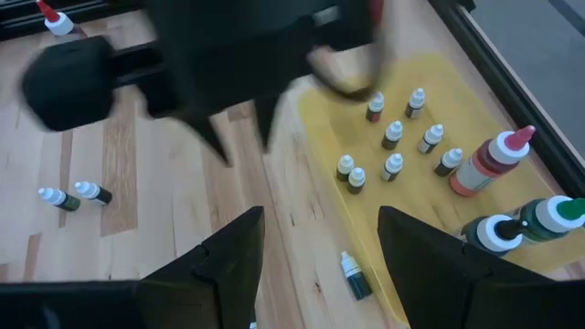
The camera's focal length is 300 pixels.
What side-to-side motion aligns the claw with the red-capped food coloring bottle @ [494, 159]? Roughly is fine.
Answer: Right by 18 cm.
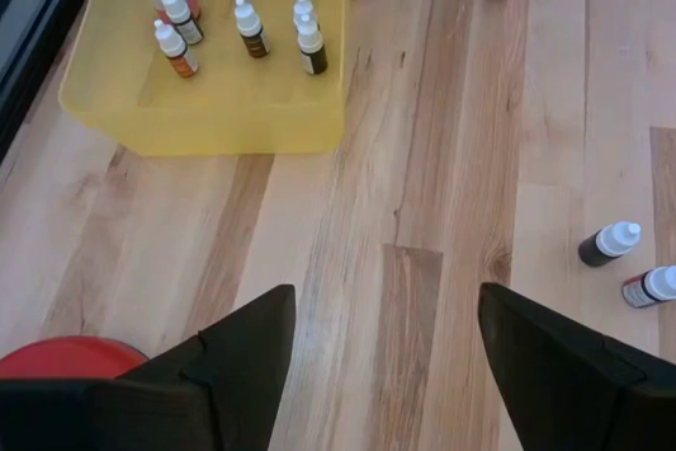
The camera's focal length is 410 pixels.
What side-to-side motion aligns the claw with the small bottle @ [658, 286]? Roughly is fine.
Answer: Right by 15 cm.
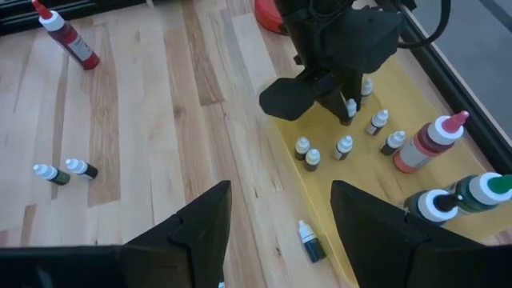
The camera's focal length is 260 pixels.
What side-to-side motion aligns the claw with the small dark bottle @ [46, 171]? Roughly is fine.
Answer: Left by 28 cm.
